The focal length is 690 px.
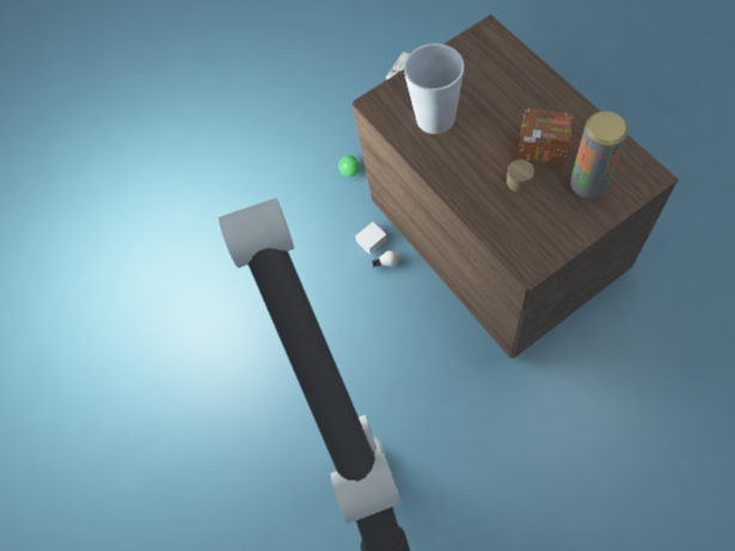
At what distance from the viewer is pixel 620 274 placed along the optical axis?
3.949ft

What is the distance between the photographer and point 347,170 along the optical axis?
1.339 meters

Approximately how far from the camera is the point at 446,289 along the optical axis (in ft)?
4.078

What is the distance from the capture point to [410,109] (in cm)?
107.0

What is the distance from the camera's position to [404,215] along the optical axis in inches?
47.60

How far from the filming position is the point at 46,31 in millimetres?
1633

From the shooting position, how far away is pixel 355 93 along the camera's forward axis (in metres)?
1.459

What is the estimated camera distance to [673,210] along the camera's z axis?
1.259m

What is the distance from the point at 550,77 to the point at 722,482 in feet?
2.257

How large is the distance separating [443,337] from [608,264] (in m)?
0.305

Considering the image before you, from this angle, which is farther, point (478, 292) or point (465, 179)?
point (478, 292)

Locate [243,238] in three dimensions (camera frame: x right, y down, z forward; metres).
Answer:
(-0.114, -0.034, 0.645)

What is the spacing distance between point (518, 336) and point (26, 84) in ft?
3.969

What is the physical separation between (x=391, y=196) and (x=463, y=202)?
0.242 metres

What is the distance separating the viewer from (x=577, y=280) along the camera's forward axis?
3.411 feet

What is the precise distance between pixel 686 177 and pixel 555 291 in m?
0.483

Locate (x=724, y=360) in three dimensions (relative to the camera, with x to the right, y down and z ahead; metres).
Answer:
(0.600, 0.142, 1.128)

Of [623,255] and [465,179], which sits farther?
[623,255]

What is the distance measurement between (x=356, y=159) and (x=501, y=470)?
0.636m

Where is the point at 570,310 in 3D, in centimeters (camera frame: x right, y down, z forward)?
(34.7, 5.9, 116.6)
